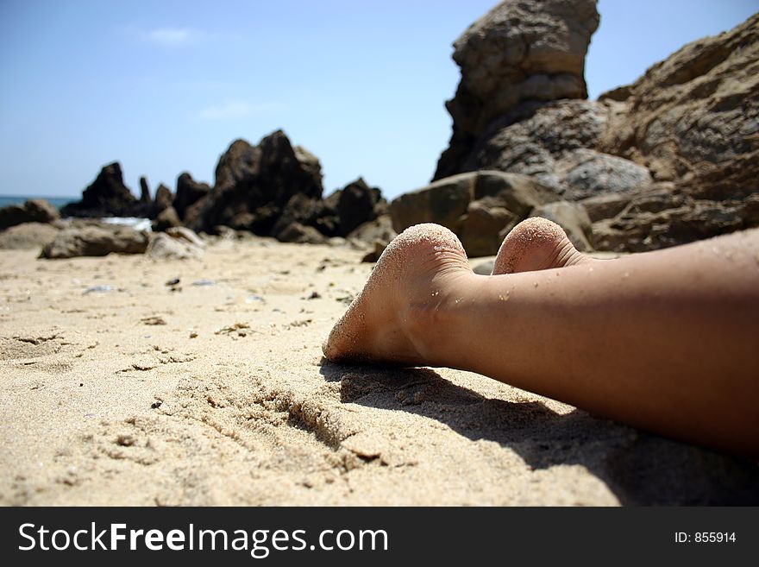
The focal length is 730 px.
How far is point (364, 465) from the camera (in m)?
1.585
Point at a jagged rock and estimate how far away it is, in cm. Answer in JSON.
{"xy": [473, 207], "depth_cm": 461.2}
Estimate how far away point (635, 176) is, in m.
4.942
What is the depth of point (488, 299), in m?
1.683
